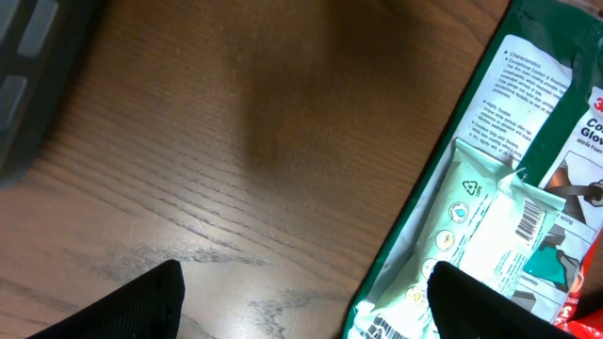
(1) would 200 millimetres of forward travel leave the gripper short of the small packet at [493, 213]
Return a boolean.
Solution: false
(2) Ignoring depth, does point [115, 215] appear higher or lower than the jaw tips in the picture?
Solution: higher
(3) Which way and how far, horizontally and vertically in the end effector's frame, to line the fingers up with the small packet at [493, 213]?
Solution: right: 117 millimetres and down: 34 millimetres
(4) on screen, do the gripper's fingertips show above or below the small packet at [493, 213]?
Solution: below
